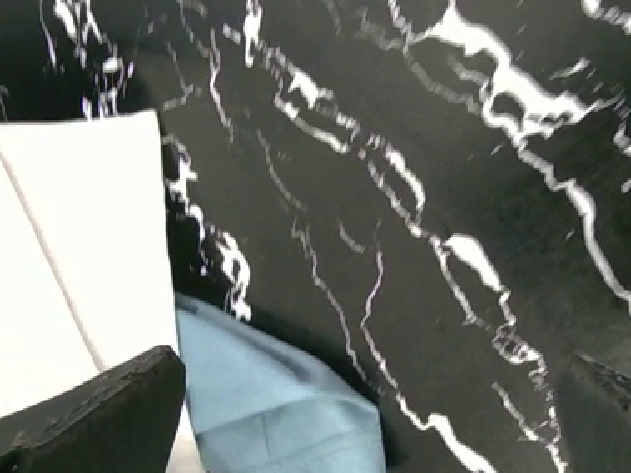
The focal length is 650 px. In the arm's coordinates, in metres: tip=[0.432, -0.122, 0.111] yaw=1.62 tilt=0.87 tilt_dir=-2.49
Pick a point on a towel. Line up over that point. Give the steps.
Towel: pixel (285, 432)
Where the gripper would land: (525, 298)
Offset right in the picture ≈ -0.107 m
Offset up in the picture ≈ -0.075 m
Picture right, in the arm's axes = (cos(yaw), sin(yaw)) = (cos(1.62), sin(1.62)) = (-0.049, 0.999)
Picture up, in the arm's axes = (-sin(yaw), cos(yaw)) = (-0.999, -0.049)
Move = offset right × picture right + offset up × picture up = -0.107 × (-0.049, 0.999) + (-0.075) × (-0.999, -0.049) = (0.080, -0.103) m
New position = tip + move = (0.432, -0.122) + (0.080, -0.103) = (0.512, -0.225) m
Length of the move = √(0.080² + (-0.103)²) = 0.130 m
Lined up already (within 0.02 m)? 0.130 ≥ 0.02, so no
